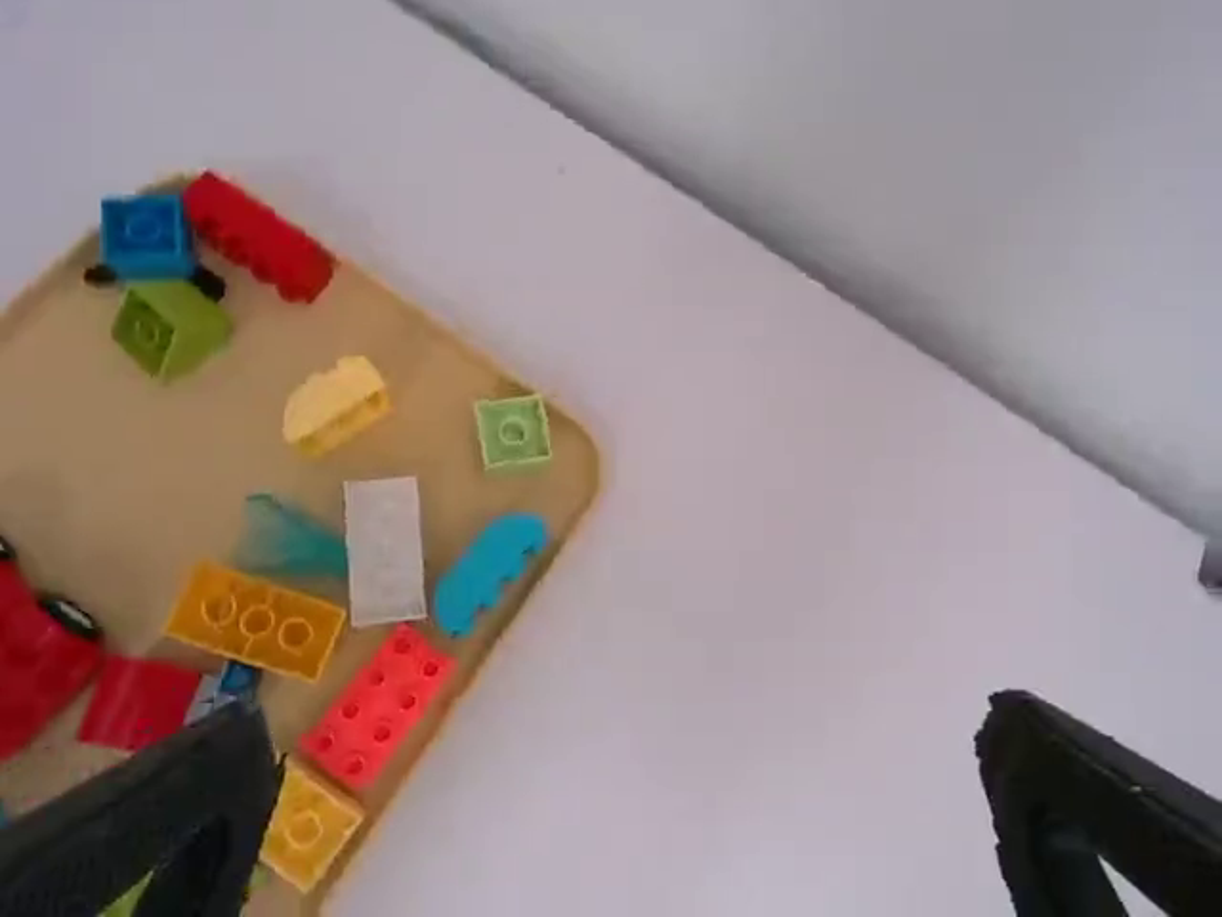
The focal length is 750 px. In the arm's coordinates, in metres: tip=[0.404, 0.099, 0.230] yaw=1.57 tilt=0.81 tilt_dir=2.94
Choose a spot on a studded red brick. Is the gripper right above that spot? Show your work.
Studded red brick: pixel (380, 703)
Where the gripper would land: (512, 728)
Offset right in the image: about -0.057 m
Offset up in the image: about 0.010 m
Image right, in the arm's axes = (cos(yaw), sin(yaw)) = (cos(1.57), sin(1.57)) = (0.001, 1.000)
Image up, in the arm's axes = (-sin(yaw), cos(yaw)) = (-1.000, 0.001)
Move = offset right * image right + offset up * image up = -0.057 * (0.001, 1.000) + 0.010 * (-1.000, 0.001) = (-0.010, -0.057) m
New position = tip + move = (0.404, 0.099) + (-0.010, -0.057) = (0.394, 0.042) m
Length of the move = sqrt((-0.010)^2 + (-0.057)^2) = 0.058 m
Lined up (within 0.02 m)? 0.058 >= 0.02, so no
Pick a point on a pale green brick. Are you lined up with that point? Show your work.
Pale green brick: pixel (510, 434)
Where the gripper would land: (512, 728)
Offset right in the image: about -0.008 m
Offset up in the image: about 0.131 m
Image right, in the arm's axes = (cos(yaw), sin(yaw)) = (cos(1.57), sin(1.57)) = (0.001, 1.000)
Image up, in the arm's axes = (-sin(yaw), cos(yaw)) = (-1.000, 0.001)
Move = offset right * image right + offset up * image up = -0.008 * (0.001, 1.000) + 0.131 * (-1.000, 0.001) = (-0.131, -0.008) m
New position = tip + move = (0.404, 0.099) + (-0.131, -0.008) = (0.273, 0.091) m
Length of the move = sqrt((-0.131)^2 + (-0.008)^2) = 0.131 m
Lined up (within 0.02 m)? 0.131 >= 0.02, so no
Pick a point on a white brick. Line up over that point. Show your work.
White brick: pixel (386, 551)
Where the gripper would land: (512, 728)
Offset right in the image: about -0.060 m
Offset up in the image: about 0.075 m
Image right, in the arm's axes = (cos(yaw), sin(yaw)) = (cos(1.57), sin(1.57)) = (0.001, 1.000)
Image up, in the arm's axes = (-sin(yaw), cos(yaw)) = (-1.000, 0.001)
Move = offset right * image right + offset up * image up = -0.060 * (0.001, 1.000) + 0.075 * (-1.000, 0.001) = (-0.075, -0.060) m
New position = tip + move = (0.404, 0.099) + (-0.075, -0.060) = (0.329, 0.039) m
Length of the move = sqrt((-0.075)^2 + (-0.060)^2) = 0.096 m
Already lined up (within 0.02 m)? 0.096 >= 0.02, so no
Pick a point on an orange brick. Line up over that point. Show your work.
Orange brick: pixel (256, 619)
Where the gripper would land: (512, 728)
Offset right in the image: about -0.108 m
Offset up in the image: about 0.043 m
Image right, in the arm's axes = (cos(yaw), sin(yaw)) = (cos(1.57), sin(1.57)) = (0.001, 1.000)
Image up, in the arm's axes = (-sin(yaw), cos(yaw)) = (-1.000, 0.001)
Move = offset right * image right + offset up * image up = -0.108 * (0.001, 1.000) + 0.043 * (-1.000, 0.001) = (-0.043, -0.108) m
New position = tip + move = (0.404, 0.099) + (-0.043, -0.108) = (0.361, -0.009) m
Length of the move = sqrt((-0.043)^2 + (-0.108)^2) = 0.116 m
Already lined up (within 0.02 m)? 0.116 >= 0.02, so no
